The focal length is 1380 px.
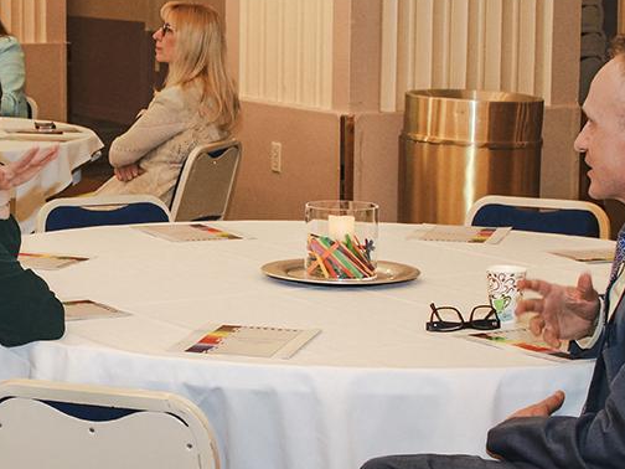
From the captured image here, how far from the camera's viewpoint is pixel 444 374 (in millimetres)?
2223

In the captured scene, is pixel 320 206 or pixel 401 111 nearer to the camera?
pixel 320 206

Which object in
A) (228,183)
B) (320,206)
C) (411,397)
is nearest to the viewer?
(411,397)

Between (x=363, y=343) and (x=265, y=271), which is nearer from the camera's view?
(x=363, y=343)

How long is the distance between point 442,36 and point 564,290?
129 inches

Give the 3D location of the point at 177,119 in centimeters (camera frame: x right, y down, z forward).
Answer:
(-47, -40, 481)

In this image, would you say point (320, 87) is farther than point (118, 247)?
Yes

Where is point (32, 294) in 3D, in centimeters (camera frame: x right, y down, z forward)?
(-47, 10, 231)

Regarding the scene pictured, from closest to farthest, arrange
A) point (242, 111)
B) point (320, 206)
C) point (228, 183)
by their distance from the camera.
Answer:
point (320, 206), point (228, 183), point (242, 111)

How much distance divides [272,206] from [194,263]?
2786mm

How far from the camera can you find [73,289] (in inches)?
109

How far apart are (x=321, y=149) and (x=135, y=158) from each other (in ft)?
2.98

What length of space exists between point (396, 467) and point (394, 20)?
3.55 meters

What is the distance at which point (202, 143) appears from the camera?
15.5 ft

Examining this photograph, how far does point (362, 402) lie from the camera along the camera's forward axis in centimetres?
221

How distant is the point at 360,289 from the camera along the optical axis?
9.25ft

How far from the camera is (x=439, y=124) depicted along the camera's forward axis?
5.06 metres

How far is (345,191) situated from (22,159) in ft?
8.38

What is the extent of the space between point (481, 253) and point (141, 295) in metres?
0.89

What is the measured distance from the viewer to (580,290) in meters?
2.39

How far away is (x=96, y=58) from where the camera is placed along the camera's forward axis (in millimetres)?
12151

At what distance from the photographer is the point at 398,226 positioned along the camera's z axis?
3.65 m

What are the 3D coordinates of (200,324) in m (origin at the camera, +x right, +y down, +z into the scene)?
(-0.20, 0.16, 2.50)
